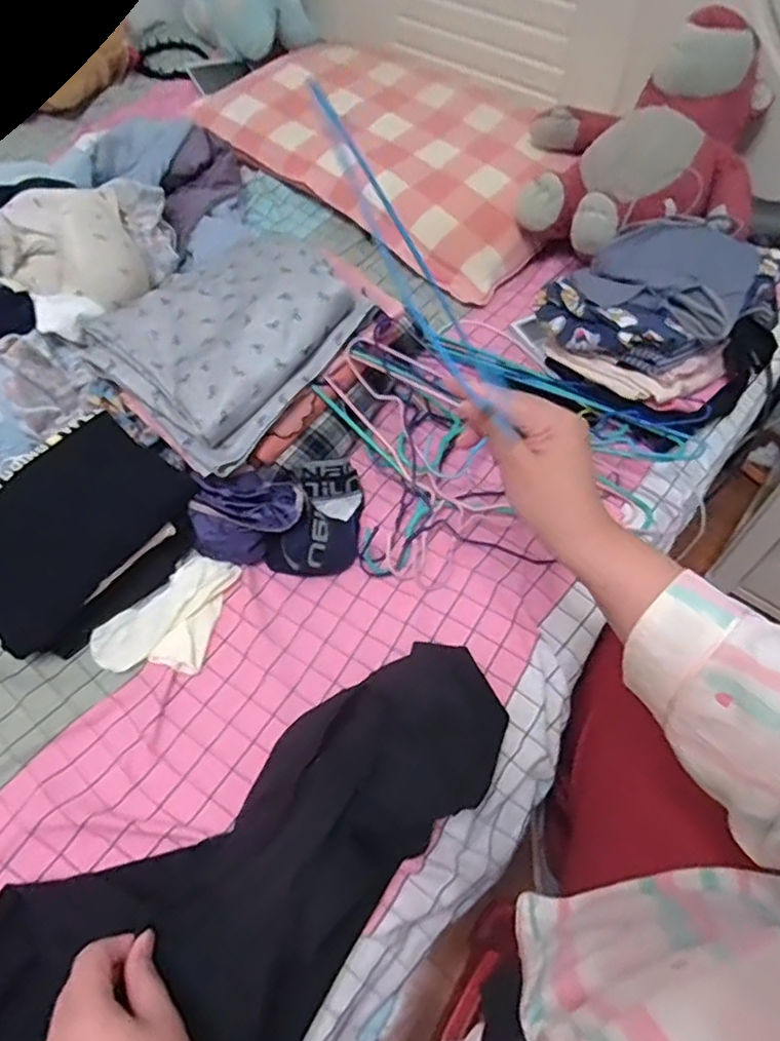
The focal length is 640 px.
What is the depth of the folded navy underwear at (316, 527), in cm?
72.5
